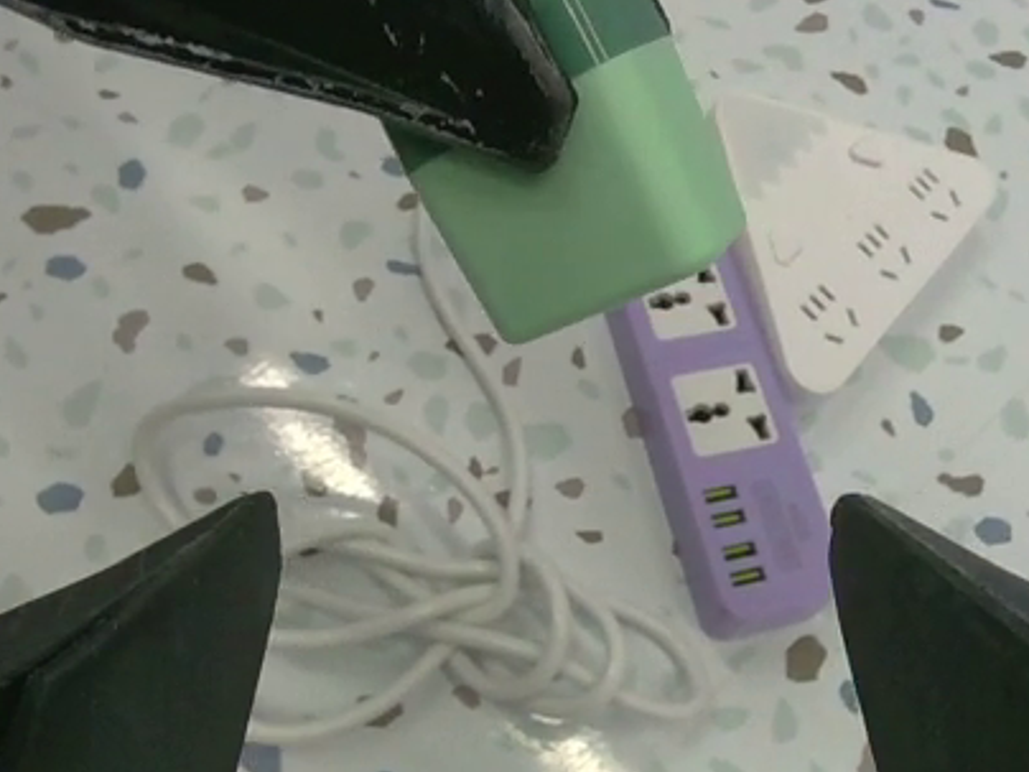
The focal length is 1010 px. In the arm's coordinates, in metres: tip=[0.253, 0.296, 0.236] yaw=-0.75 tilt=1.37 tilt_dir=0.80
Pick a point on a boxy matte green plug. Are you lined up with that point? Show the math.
Boxy matte green plug: pixel (635, 207)
Spot straight below the gripper: (488, 756)
Error right in the image ≈ 0.008 m
Error up in the image ≈ 0.036 m
Image right, in the arm's axes = (cos(yaw), sin(yaw)) = (cos(-0.75), sin(-0.75)) = (0.732, -0.682)
Image up, in the arm's axes = (-sin(yaw), cos(yaw)) = (0.682, 0.732)
Move = error right · image right + error up · image up = 0.008 · (0.732, -0.682) + 0.036 · (0.682, 0.732) = (0.030, 0.021) m
Goal = tip + move = (0.253, 0.296) + (0.030, 0.021) = (0.283, 0.317) m
Distance to move = √(0.030² + 0.021²) = 0.037 m
Lined up (within 0.02 m)? 0.037 ≥ 0.02, so no
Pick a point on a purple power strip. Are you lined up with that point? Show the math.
Purple power strip: pixel (742, 505)
Spot straight below the gripper: (488, 756)
Error right in the image ≈ 0.086 m
Error up in the image ≈ 0.083 m
Image right, in the arm's axes = (cos(yaw), sin(yaw)) = (cos(-0.75), sin(-0.75)) = (0.732, -0.682)
Image up, in the arm's axes = (-sin(yaw), cos(yaw)) = (0.682, 0.732)
Move = error right · image right + error up · image up = 0.086 · (0.732, -0.682) + 0.083 · (0.682, 0.732) = (0.120, 0.002) m
Goal = tip + move = (0.253, 0.296) + (0.120, 0.002) = (0.373, 0.298) m
Distance to move = √(0.120² + 0.002²) = 0.120 m
Lined up (within 0.02 m)? 0.120 ≥ 0.02, so no
